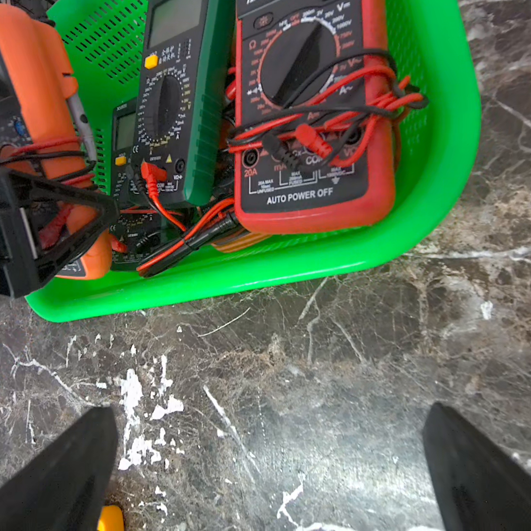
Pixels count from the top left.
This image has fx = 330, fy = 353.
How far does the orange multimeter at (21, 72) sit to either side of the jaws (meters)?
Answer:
Just about 0.158 meters to the left.
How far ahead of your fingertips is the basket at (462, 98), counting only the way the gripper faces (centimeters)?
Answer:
Approximately 9.4 centimeters.
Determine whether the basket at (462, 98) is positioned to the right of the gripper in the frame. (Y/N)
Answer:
Y
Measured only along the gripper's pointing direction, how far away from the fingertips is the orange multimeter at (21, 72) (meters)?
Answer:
Roughly 0.166 meters.
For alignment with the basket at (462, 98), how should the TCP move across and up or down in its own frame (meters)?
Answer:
Go 0.085 meters to the right and 0.075 meters up.
